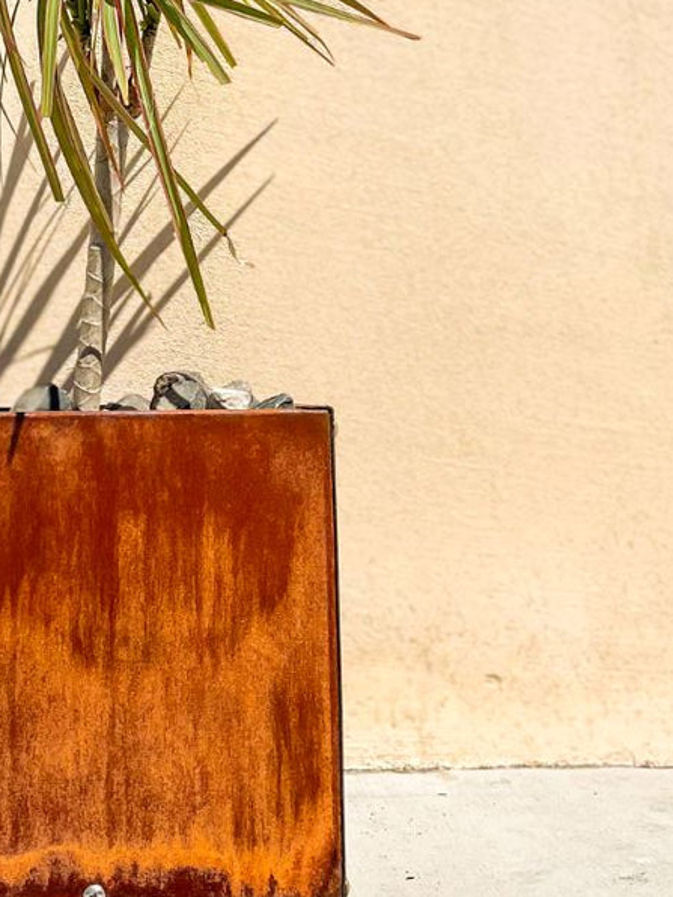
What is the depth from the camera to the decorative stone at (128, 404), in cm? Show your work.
Edge pixels: (101, 405), (149, 404)
Real span across the view ~ 7.1 cm
Span in the image = sqrt((149 - 101)**2 + (405 - 404)**2) = 48 px
Focal length ~ 1640 px
Distance = focal length * real span / span in the image = 1640 * 7.1 / 48 = 242.6 cm
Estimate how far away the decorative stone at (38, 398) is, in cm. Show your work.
Edge pixels: (13, 405), (71, 401)
Real span across the view ~ 8.5 cm
Span in the image = sqrt((71 - 13)**2 + (405 - 401)**2) = 58 px
Distance = focal length * real span / span in the image = 1640 * 8.5 / 58 = 240.3 cm
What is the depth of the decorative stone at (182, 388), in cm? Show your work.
Edge pixels: (152, 392), (209, 392)
Real span across the view ~ 8.4 cm
Span in the image = 209 - 152 = 57 px
Distance = focal length * real span / span in the image = 1640 * 8.4 / 57 = 241.7 cm
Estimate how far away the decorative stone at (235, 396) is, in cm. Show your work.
Edge pixels: (210, 396), (254, 396)
Real span across the view ~ 6.5 cm
Span in the image = 254 - 210 = 44 px
Distance = focal length * real span / span in the image = 1640 * 6.5 / 44 = 242.3 cm
